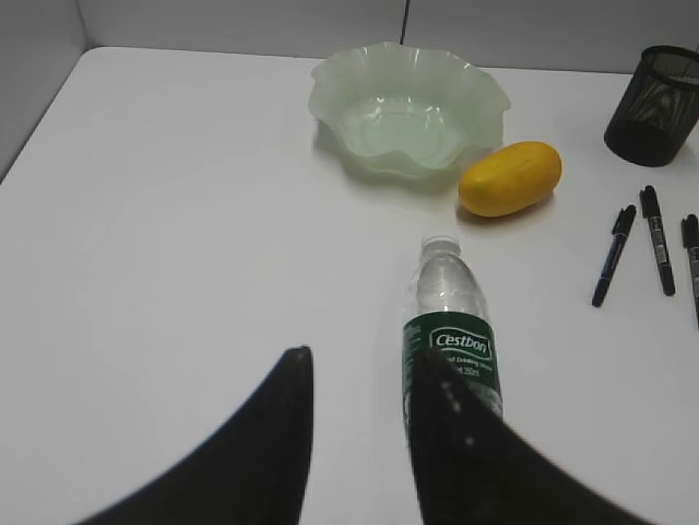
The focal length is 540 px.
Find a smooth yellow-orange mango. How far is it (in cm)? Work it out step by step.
Pixel: (518, 175)
Endpoints: (462, 204), (558, 155)
Size in pixels = √((558 - 462)² + (204 - 155)²) = 108 px
Actual size ≈ 10.4 cm
Distance from the camera = focal length × actual size / size in pixels = 540 × 10.4 / 108 = 52.0 cm
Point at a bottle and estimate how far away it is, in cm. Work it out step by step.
Pixel: (448, 311)
Endpoints: (404, 332), (489, 324)
Size in pixels = √((489 - 404)² + (332 - 324)²) = 85 px
Actual size ≈ 5.9 cm
Distance from the camera = focal length × actual size / size in pixels = 540 × 5.9 / 85 = 37.5 cm
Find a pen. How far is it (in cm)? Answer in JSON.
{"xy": [649, 199], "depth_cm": 54.3}
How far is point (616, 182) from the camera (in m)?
0.57
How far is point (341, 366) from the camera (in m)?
0.39
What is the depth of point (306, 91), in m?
0.64
